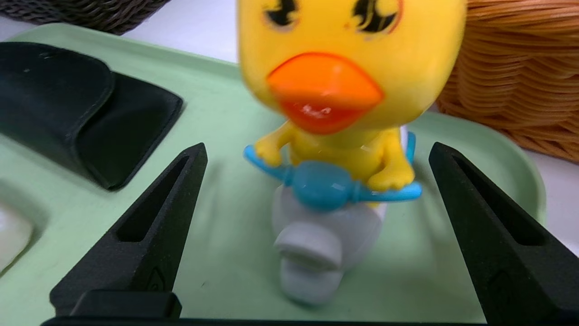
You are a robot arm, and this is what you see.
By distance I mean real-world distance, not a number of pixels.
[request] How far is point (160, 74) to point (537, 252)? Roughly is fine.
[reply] About 23cm apart.
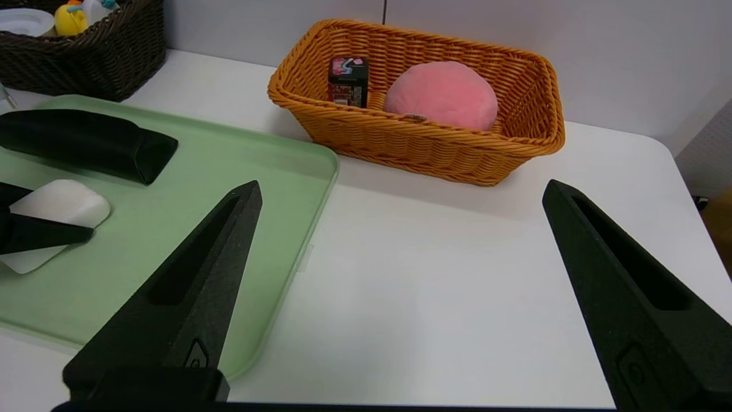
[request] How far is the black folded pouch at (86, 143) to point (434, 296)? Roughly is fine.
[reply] About 37cm apart.
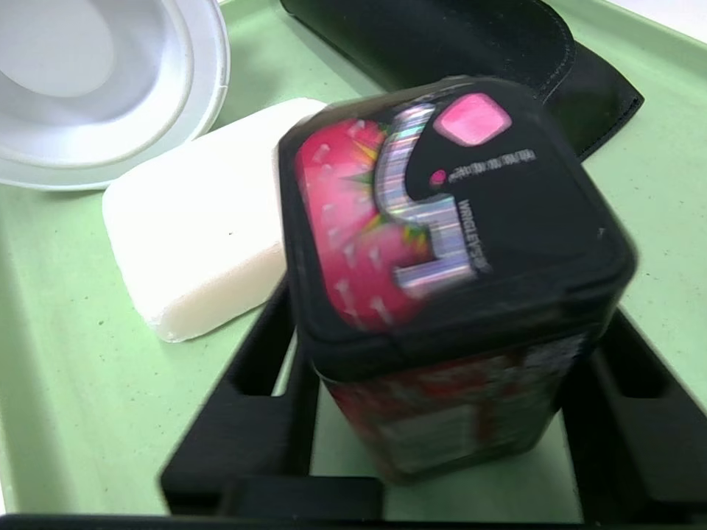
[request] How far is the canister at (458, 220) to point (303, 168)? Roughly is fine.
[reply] About 3cm apart.
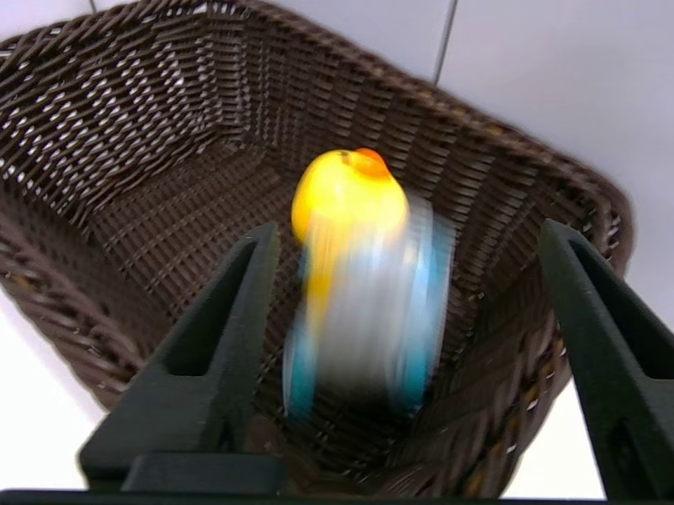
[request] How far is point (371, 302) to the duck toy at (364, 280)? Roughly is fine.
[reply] About 1cm apart.
